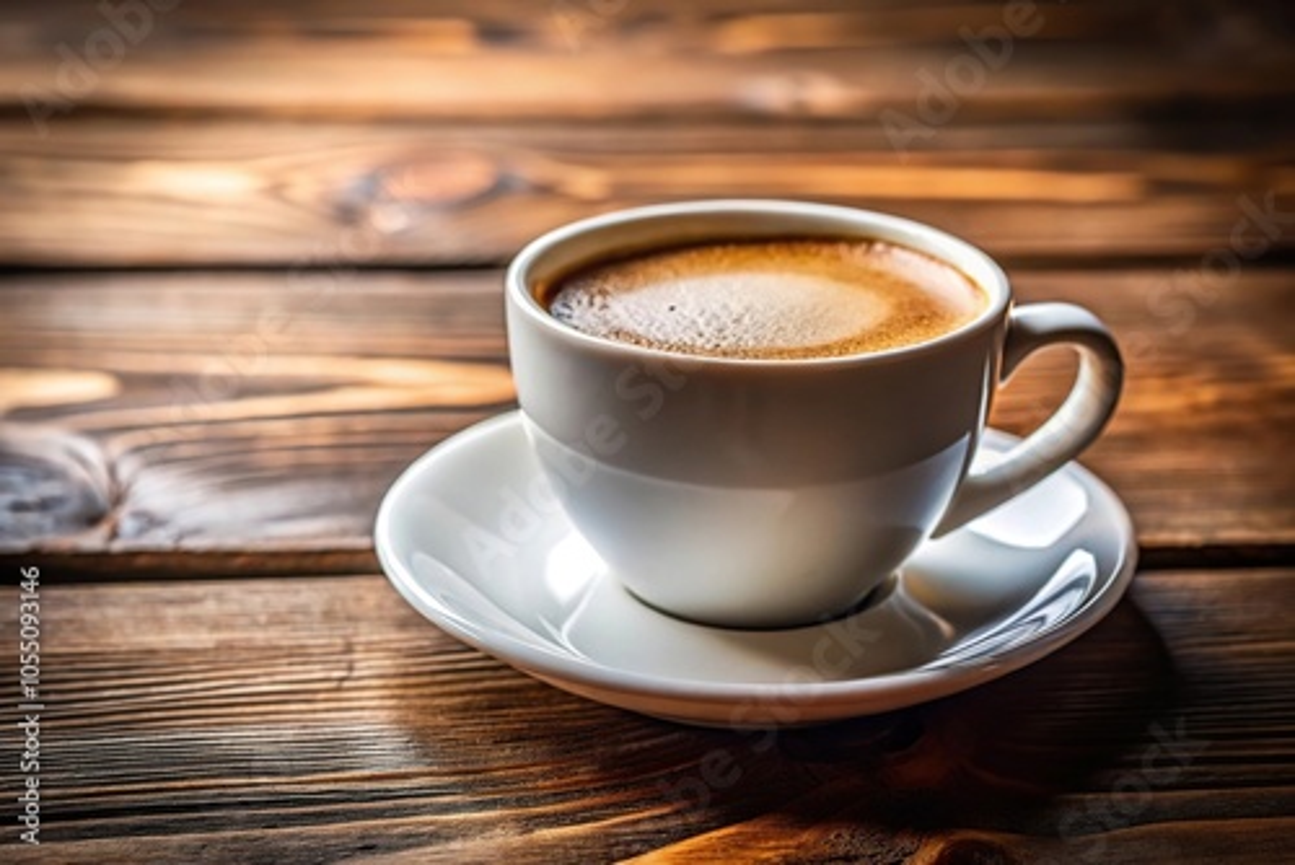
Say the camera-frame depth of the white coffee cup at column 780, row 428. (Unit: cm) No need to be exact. 44
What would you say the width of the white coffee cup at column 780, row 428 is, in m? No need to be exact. 0.11
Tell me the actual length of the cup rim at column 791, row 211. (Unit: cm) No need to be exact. 10
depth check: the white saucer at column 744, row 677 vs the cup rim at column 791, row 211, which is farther cup rim
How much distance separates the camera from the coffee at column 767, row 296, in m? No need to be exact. 0.49
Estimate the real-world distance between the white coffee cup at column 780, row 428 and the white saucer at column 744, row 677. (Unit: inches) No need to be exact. 2
